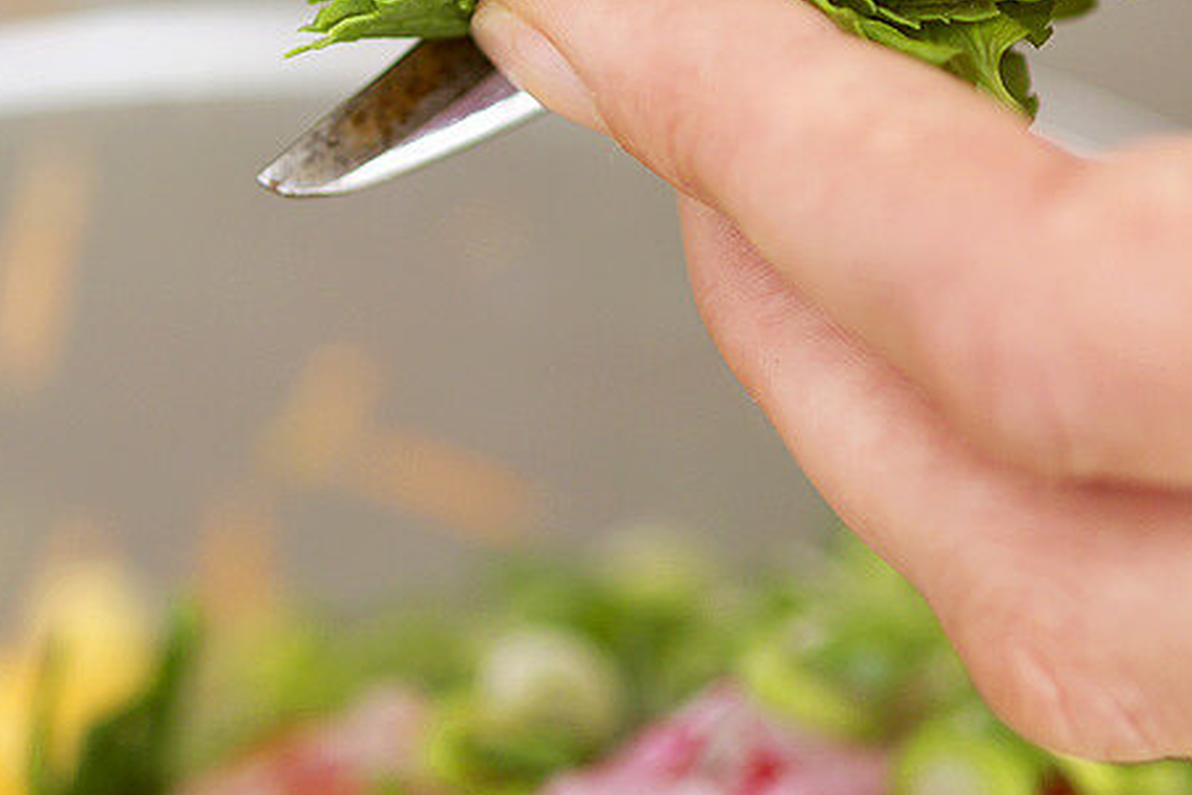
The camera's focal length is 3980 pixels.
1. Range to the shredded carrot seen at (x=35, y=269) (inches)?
15.3 in
